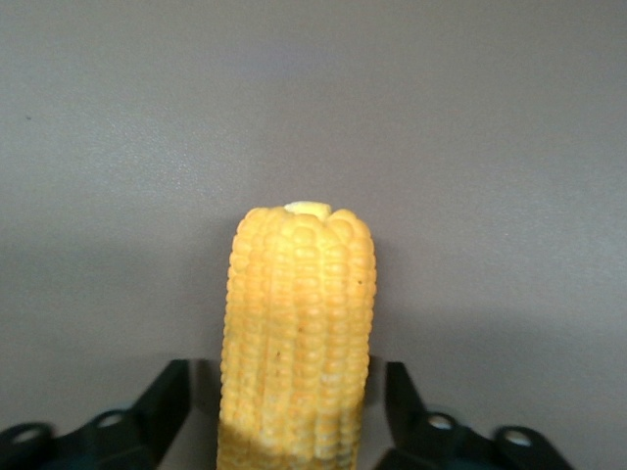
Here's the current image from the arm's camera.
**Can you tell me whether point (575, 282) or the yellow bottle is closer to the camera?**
I don't see a yellow bottle.

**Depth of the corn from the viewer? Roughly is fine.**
The z-distance from the camera to the corn is 0.11 metres.

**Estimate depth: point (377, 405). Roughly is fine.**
Along the camera's viewing axis, point (377, 405) is 0.16 metres out.

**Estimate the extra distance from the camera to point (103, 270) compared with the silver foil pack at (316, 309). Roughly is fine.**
I don't see a silver foil pack.

